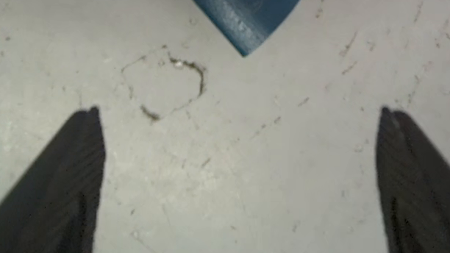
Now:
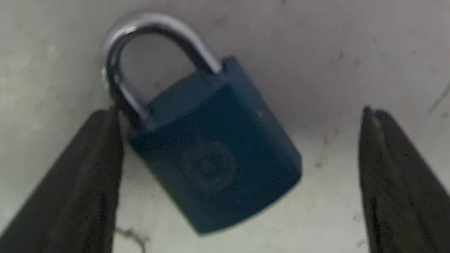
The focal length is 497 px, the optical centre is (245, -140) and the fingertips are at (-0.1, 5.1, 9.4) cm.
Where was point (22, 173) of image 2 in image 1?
[121, 22]
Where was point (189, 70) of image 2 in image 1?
out of view
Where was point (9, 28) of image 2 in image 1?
out of view
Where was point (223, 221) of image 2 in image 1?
[259, 35]
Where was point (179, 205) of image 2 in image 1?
[233, 33]
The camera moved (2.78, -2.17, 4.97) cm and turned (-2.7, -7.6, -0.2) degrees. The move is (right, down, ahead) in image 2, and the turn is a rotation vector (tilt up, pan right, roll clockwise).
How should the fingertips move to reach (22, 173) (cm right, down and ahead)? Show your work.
Match in image 1: (121, 22)
Lens distortion: small
Without the rotation = (121, 22) rotated by (2.7, 7.6, 0.2) degrees = (190, -7)
Parallax in y = -7 − 173 = -180 px
Pixels from centre = -7 − (-140) = 133 px
Depth = (focal length × move down − pixels from centre × move ahead) / parallax = (497 × (-2.17) − 133 × 4.97) / (-180) = (-1078.49 − 661.01) / (-180) = -1739.5 / (-180) = 9.7 cm
Right of the camera ≈ -4.3 cm
Down from the camera ≈ 5.7 cm
From the fingertips = (right, down, depth) − fingertips = (-4.3, 5.7, 9.7) − (-0.1, 5.1, 9.4) = (-4.2, 0.6, 0.3) cm
Between the fingers? maybe
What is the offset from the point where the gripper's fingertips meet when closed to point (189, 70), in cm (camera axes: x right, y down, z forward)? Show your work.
Match in image 1: out of view, so can't triangulate
Estimated depth ≈ 10.0 cm
Right of the camera ≈ -1.1 cm
Down from the camera ≈ 4.0 cm
From the fingertips = (right, down, depth) − fingertips = (-1.1, 4.0, 10.0) − (-0.1, 5.1, 9.4) = (-1.0, -1.1, 0.6) cm
Between the fingers? maybe
